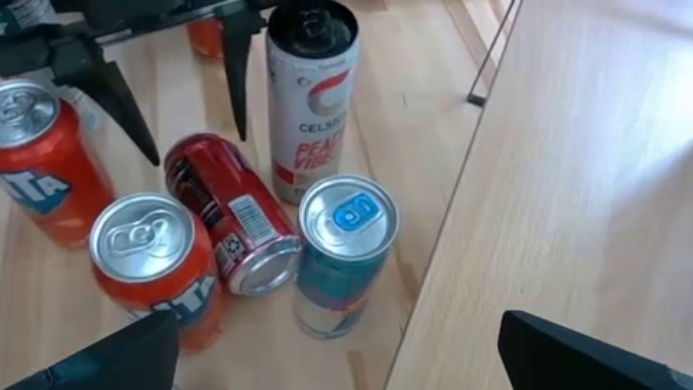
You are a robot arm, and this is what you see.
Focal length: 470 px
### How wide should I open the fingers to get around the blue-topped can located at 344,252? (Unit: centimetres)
4.7 centimetres

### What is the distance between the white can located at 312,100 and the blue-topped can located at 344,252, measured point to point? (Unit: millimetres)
111 millimetres

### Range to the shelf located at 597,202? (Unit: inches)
9.4 inches

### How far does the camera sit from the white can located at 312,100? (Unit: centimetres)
29.0 centimetres

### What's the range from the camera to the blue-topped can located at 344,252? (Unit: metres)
0.235 metres

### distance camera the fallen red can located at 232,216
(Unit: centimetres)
31.8 centimetres

